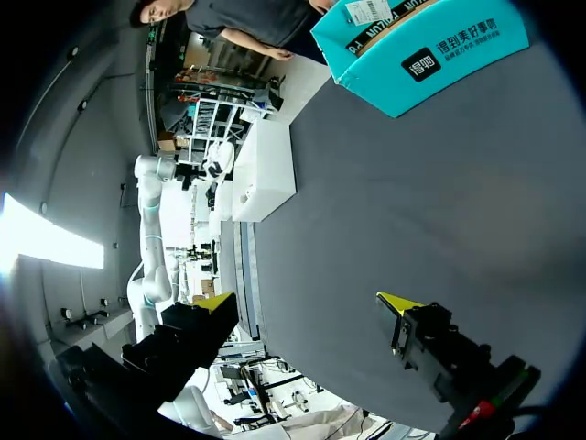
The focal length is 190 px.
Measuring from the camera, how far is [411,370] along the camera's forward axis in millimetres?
251

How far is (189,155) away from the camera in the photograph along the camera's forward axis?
12.925 ft

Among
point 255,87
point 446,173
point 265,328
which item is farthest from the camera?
point 255,87

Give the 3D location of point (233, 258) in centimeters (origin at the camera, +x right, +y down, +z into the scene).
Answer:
(-63.7, 27.9, 156.2)

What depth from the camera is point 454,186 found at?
228 mm

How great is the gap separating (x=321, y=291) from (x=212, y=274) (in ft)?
12.68

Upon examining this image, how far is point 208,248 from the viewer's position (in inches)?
145.92

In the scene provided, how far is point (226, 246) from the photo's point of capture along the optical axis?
186.8cm

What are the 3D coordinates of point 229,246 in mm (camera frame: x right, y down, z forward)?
(-739, 195, 1727)

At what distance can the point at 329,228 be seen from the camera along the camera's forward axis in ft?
1.60

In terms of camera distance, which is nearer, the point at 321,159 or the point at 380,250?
the point at 380,250

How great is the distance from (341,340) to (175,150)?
543.7cm

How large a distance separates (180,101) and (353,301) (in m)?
3.71

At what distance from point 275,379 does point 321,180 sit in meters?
4.20

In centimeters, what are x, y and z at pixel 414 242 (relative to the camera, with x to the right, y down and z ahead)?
(18.4, 2.9, 29.2)

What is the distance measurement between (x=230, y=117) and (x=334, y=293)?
13.037 feet

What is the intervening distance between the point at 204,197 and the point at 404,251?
492.7cm

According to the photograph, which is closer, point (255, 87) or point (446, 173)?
point (446, 173)

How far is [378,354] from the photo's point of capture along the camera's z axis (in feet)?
1.07

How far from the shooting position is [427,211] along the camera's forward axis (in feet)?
0.89

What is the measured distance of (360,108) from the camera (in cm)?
39.1

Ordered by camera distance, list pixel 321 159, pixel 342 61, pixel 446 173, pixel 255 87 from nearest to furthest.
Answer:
pixel 446 173, pixel 342 61, pixel 321 159, pixel 255 87

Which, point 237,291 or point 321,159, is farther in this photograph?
point 237,291
